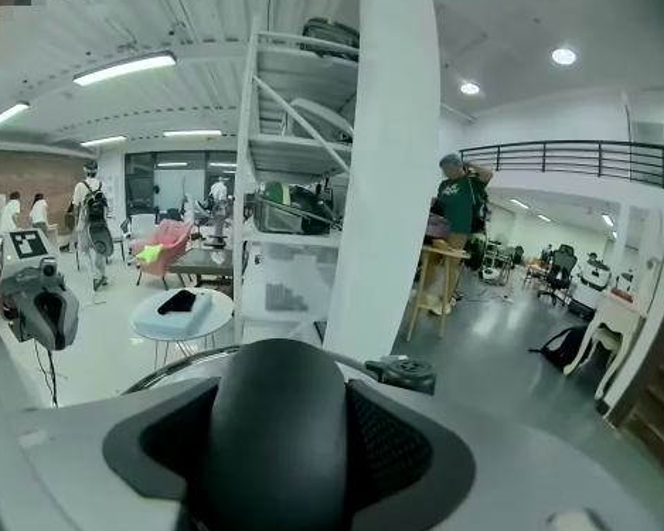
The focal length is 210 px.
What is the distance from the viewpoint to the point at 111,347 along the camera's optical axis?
3.646ft

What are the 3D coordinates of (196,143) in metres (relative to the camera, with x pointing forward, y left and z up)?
(4.130, 3.119, 3.022)

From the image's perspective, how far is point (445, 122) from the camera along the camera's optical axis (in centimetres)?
577.1

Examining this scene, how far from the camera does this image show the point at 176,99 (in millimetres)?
2520

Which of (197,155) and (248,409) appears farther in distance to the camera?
(197,155)

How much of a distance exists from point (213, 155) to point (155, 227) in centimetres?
244.2

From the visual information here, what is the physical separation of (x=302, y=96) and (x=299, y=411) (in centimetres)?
157.4

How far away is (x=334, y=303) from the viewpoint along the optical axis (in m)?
0.962

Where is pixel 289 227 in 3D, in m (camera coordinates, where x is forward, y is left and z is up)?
(0.962, 0.191, 0.177)

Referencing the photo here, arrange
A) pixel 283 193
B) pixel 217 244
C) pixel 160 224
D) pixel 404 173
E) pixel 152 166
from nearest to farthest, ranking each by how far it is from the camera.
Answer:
pixel 404 173, pixel 283 193, pixel 217 244, pixel 160 224, pixel 152 166

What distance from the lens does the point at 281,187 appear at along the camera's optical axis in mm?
935

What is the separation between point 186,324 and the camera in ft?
2.267

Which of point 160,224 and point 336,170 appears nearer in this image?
point 336,170

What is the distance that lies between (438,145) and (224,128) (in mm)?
4695

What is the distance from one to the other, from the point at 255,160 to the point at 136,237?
3.326m

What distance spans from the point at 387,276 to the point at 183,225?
297.8 cm

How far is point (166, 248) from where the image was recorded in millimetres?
2137

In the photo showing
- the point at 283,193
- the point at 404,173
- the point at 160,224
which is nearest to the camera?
the point at 404,173

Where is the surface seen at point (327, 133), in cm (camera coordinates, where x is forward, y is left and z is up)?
(97.8, 0.1, 64.5)

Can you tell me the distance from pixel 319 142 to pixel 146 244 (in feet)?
9.454

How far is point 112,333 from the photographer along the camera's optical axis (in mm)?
1261

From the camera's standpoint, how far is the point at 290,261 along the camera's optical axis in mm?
1072
